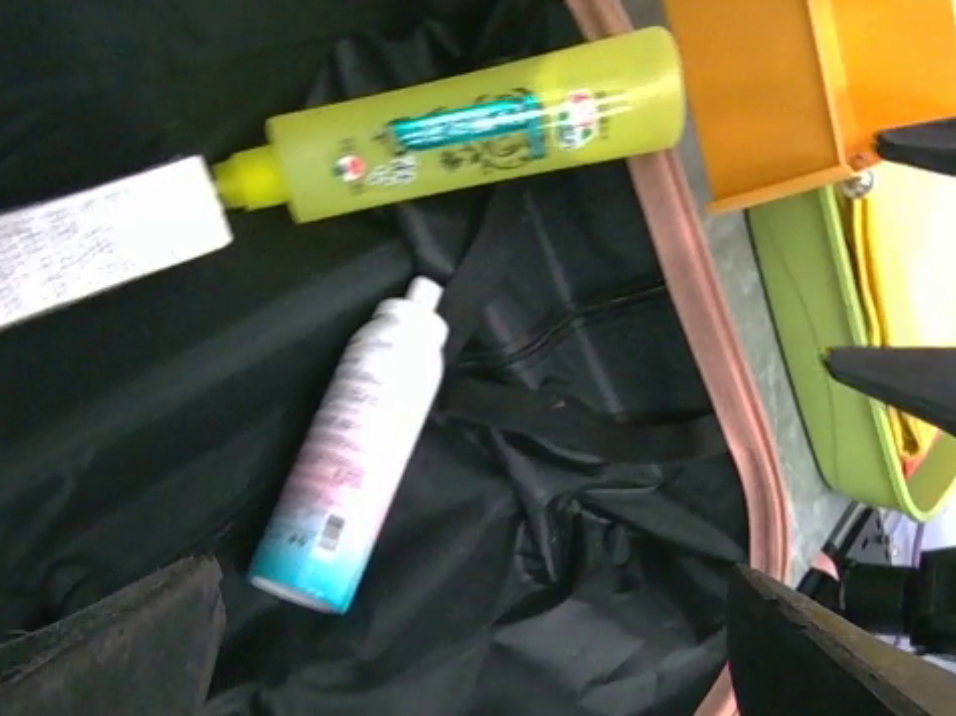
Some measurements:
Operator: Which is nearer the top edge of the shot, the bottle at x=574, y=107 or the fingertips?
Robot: The bottle at x=574, y=107.
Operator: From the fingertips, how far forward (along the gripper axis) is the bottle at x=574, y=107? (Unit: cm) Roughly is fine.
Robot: 26 centimeters.
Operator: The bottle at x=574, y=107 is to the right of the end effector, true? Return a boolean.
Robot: True
